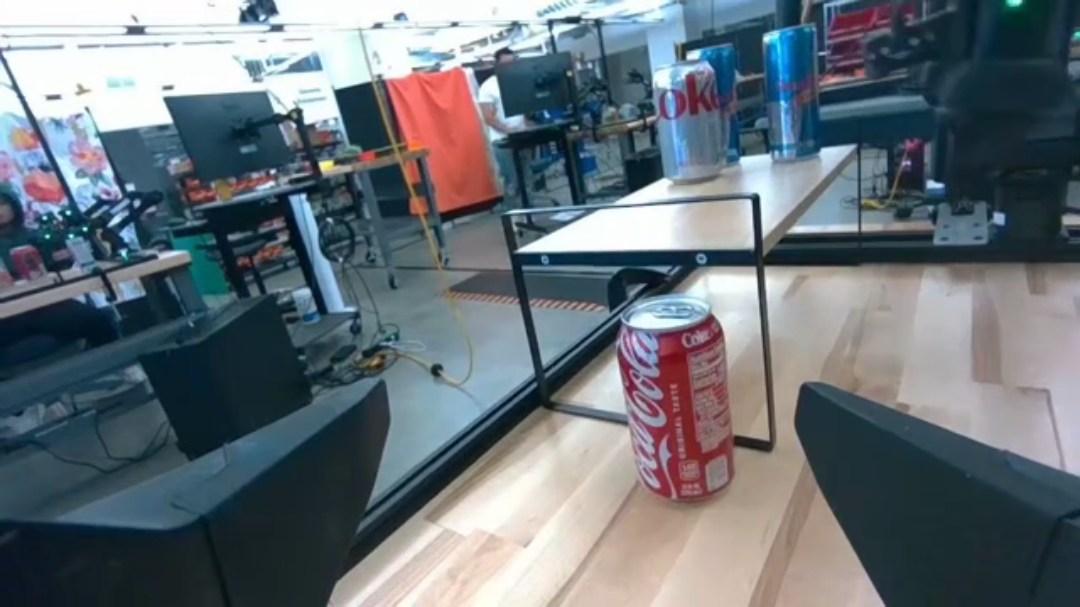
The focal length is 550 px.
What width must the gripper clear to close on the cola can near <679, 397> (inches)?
2.4 inches
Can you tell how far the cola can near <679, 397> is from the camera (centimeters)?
31.6 centimeters
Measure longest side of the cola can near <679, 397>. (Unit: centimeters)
13.0 centimeters
